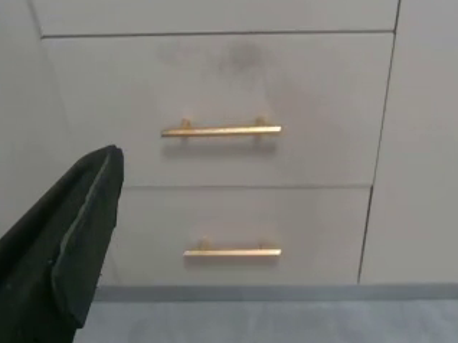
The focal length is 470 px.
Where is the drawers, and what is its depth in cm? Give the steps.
Position in the image: (219, 98)
Edges: (68, 115), (382, 110)
Apparent size = sqrt((382 - 68)^2 + (115 - 110)^2) = 314 px
Physical size: about 41.2 cm
Depth = focal length * physical size / apparent size = 470 * 41.2 / 314 = 61.7 cm
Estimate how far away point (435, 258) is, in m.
0.81
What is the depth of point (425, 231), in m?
0.76
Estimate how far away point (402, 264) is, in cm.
82.3
